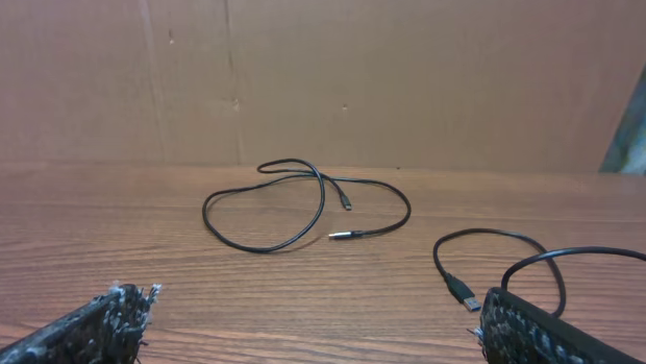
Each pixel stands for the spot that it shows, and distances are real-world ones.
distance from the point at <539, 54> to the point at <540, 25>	44 mm
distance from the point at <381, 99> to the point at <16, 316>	550 mm
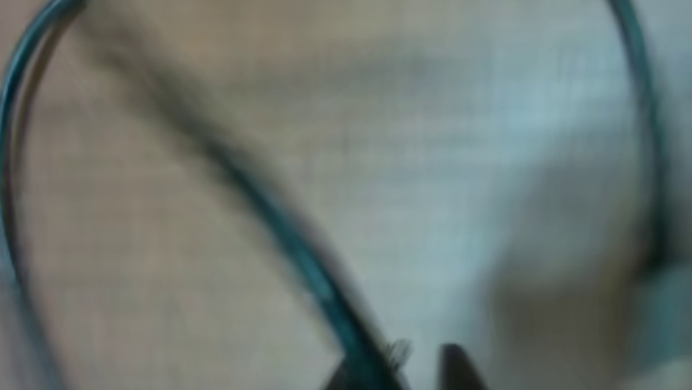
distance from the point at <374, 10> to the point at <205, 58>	50 mm
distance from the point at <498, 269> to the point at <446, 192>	22 mm
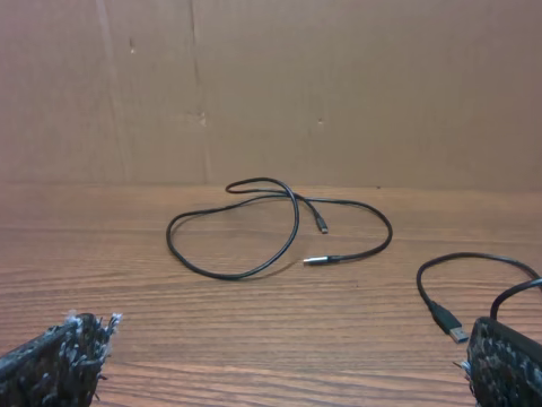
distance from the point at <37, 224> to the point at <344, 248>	433 mm
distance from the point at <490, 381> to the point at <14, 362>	101 mm
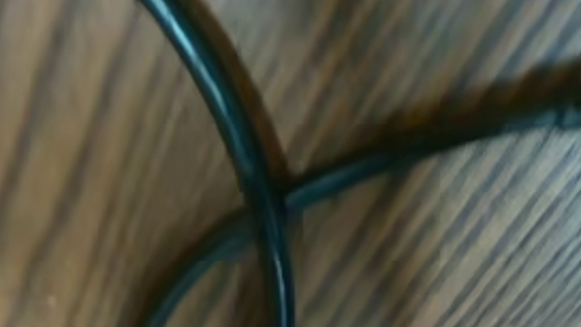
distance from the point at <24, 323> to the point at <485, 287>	84 mm
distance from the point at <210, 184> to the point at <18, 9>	38 mm
